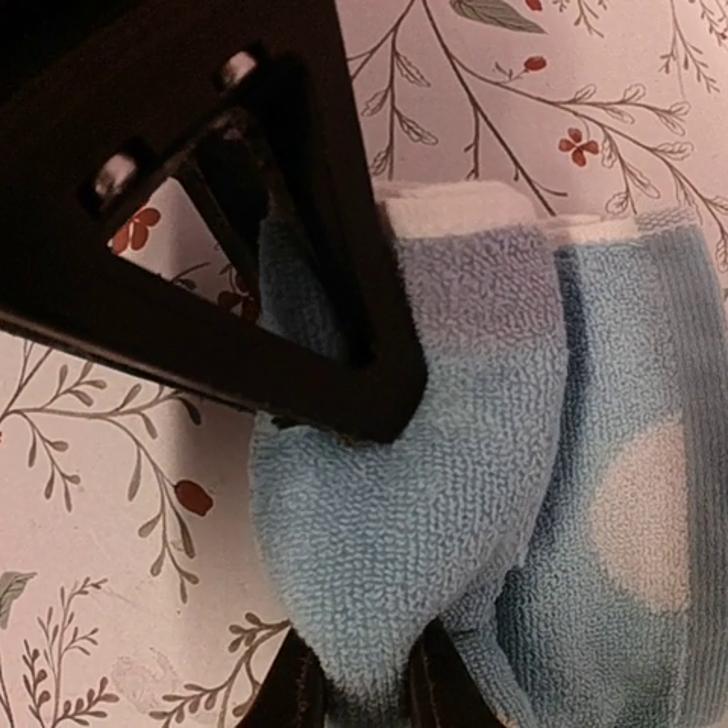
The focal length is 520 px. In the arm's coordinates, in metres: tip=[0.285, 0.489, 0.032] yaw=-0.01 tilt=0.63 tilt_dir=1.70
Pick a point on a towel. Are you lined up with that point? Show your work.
Towel: pixel (480, 501)
Where the gripper would land if lowered vertically: (376, 594)
Offset right in the picture ~ 0.021 m
Offset up in the picture ~ 0.025 m
Picture right, in the arm's axes = (cos(yaw), sin(yaw)) = (cos(-0.01), sin(-0.01)) = (1.000, -0.010)
Picture up, in the arm's axes = (-sin(yaw), cos(yaw)) = (0.010, 1.000)
Move = offset right * picture right + offset up * picture up = 0.021 * (1.000, -0.010) + 0.025 * (0.010, 1.000) = (0.021, 0.025) m
Target = tip + move = (0.285, 0.489) + (0.021, 0.025) = (0.306, 0.514) m
Distance to move = sqrt(0.021**2 + 0.025**2) = 0.033 m
Lined up (within 0.02 m)? 0.033 >= 0.02, so no
